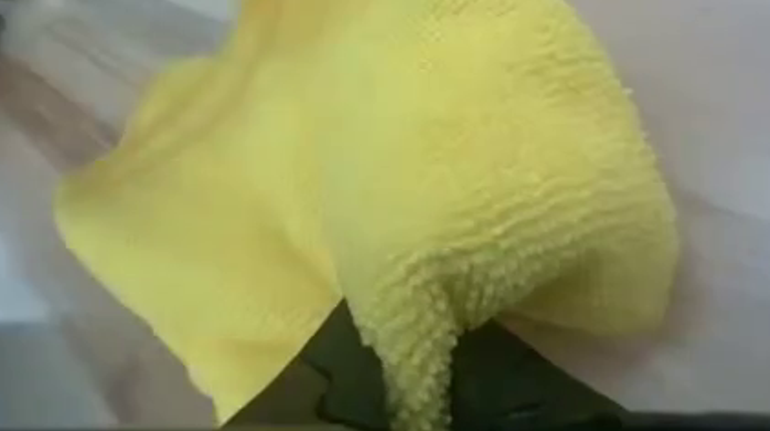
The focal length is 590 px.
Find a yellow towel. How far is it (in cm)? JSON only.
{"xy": [392, 159], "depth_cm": 9.2}
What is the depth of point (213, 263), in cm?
15.4
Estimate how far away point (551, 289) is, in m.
0.091
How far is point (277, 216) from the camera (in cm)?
14.7
